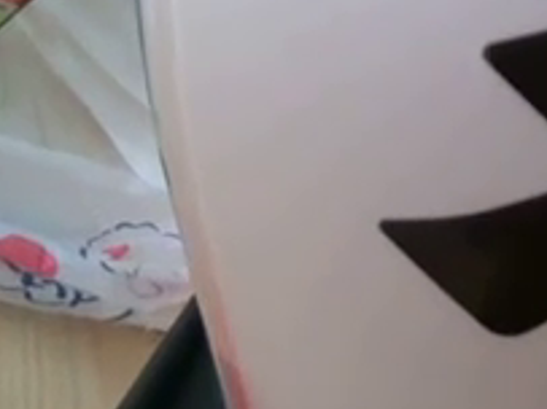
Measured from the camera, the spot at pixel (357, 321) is 6.3 centimeters away.
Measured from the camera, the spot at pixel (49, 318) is 33.4 centimeters away.
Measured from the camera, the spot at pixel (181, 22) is 6.1 centimeters away.
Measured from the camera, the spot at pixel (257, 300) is 6.7 centimeters away.
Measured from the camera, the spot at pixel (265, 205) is 6.3 centimeters away.
